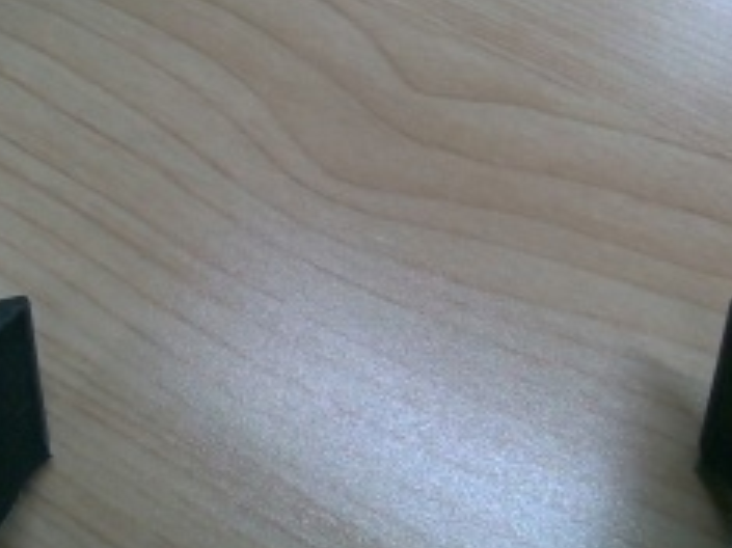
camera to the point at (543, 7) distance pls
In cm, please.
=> ~14 centimetres
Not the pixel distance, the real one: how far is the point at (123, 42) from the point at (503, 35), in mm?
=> ~75 millimetres
